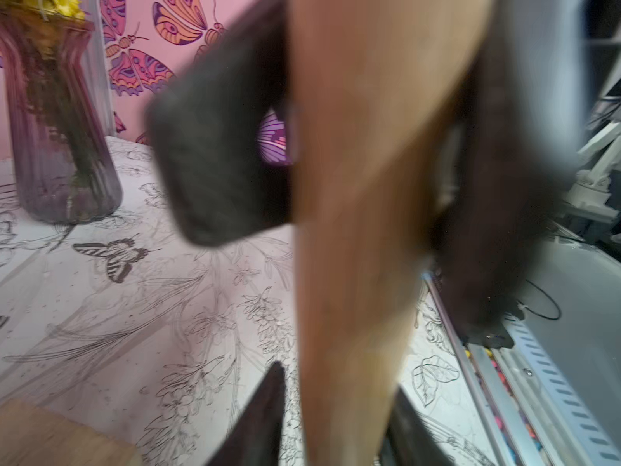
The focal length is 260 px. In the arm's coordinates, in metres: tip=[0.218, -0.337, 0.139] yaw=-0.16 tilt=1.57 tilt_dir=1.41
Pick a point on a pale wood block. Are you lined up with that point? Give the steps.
Pale wood block: pixel (25, 435)
Going straight down, the gripper lands: below the picture
Gap right in the picture ≈ -0.145 m
Gap up in the picture ≈ 0.014 m
Picture right, in the arm's axes = (cos(yaw), sin(yaw)) = (cos(-0.16), sin(-0.16)) = (0.987, -0.159)
Picture up, in the arm's axes = (-sin(yaw), cos(yaw)) = (0.159, 0.987)
Move = gap right × picture right + gap up × picture up = -0.145 × (0.987, -0.159) + 0.014 × (0.159, 0.987) = (-0.141, 0.037) m
New position = tip + move = (0.218, -0.337) + (-0.141, 0.037) = (0.077, -0.300) m
Length of the move = √((-0.141)² + 0.037²) = 0.146 m
Lined up (within 0.02 m)? 0.146 ≥ 0.02, so no
